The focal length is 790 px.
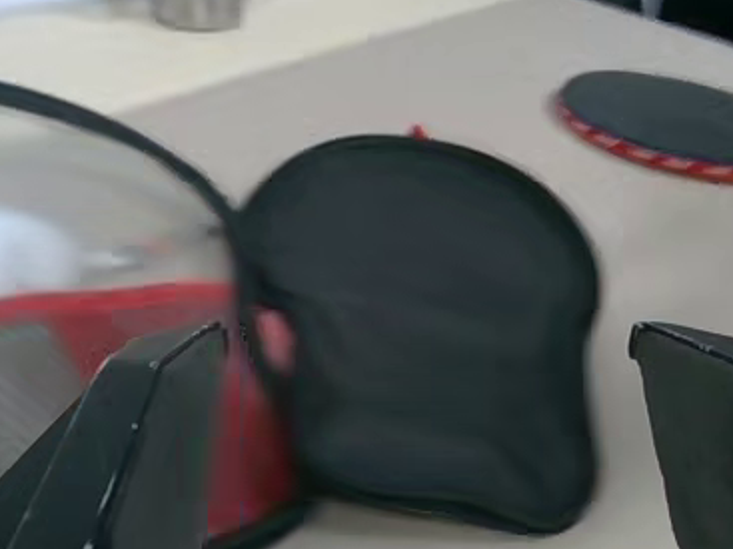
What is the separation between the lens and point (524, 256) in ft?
1.363

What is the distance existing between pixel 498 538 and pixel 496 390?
0.072 m

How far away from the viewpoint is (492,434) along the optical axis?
1.020ft

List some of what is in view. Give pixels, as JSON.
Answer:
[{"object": "paddle", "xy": [730, 128]}]

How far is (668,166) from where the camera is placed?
530 mm

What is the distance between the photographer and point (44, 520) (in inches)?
2.42

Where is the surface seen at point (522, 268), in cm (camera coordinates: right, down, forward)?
(8.1, -0.3, 40.7)

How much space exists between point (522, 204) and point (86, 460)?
0.412 meters

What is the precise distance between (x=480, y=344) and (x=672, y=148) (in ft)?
0.902

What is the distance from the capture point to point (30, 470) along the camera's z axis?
0.218ft

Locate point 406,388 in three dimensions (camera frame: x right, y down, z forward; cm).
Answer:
(1.7, 4.8, 32.9)

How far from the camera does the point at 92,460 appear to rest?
6.6 cm

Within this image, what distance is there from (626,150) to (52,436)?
52.7cm

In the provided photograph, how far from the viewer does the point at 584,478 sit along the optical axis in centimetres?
30.0

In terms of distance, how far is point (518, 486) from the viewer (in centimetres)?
29.0
